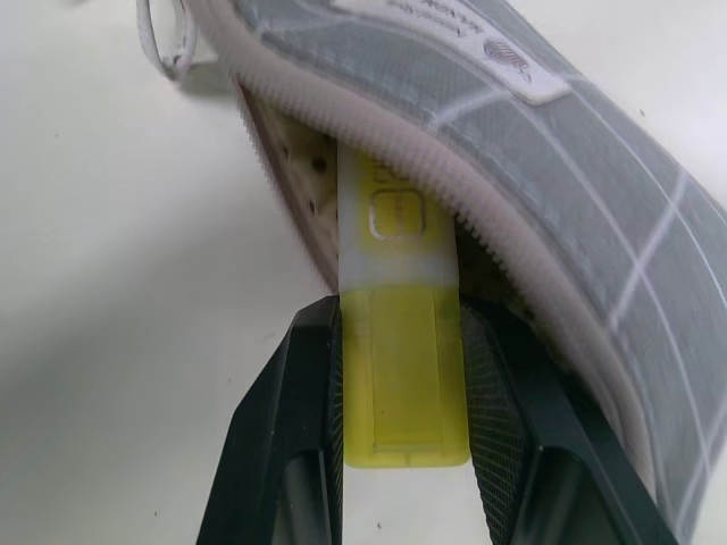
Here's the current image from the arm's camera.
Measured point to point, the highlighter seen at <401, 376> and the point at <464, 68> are 0.057m apart.
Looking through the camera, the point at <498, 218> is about 0.069m away.
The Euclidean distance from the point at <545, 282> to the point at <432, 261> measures 0.024m.
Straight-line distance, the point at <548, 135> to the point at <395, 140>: 0.034m.
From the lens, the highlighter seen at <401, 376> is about 0.084m away.
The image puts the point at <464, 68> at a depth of 0.080m.
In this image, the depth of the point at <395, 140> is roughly 0.068m.
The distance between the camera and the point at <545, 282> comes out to 0.071m.
